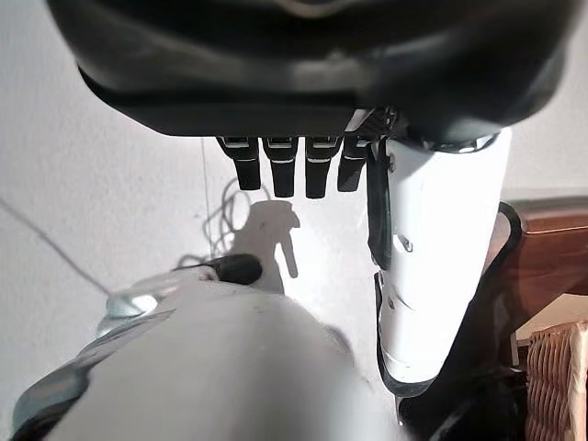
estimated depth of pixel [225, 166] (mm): 639
